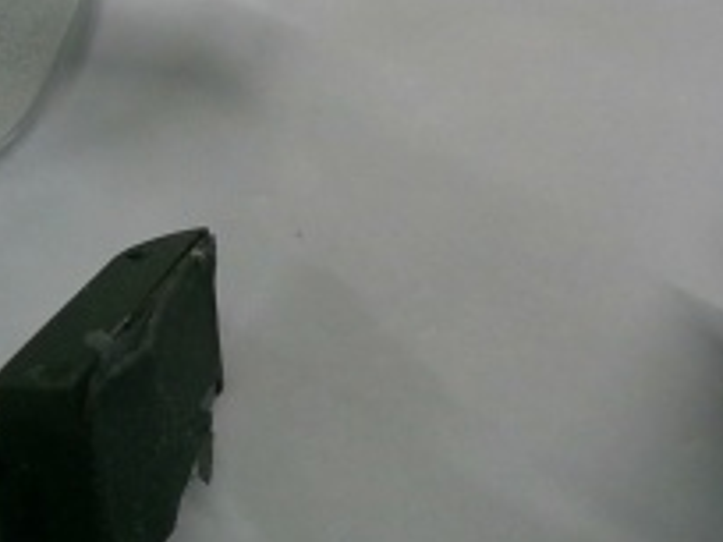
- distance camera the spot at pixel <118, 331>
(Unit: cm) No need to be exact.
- 7 centimetres
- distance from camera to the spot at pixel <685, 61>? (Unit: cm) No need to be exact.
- 13 centimetres
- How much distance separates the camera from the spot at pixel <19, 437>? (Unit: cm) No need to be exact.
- 6 centimetres
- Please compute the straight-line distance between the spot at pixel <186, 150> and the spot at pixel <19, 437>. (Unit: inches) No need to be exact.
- 3 inches
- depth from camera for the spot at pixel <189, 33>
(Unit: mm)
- 137 millimetres
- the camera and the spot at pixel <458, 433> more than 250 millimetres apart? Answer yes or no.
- no
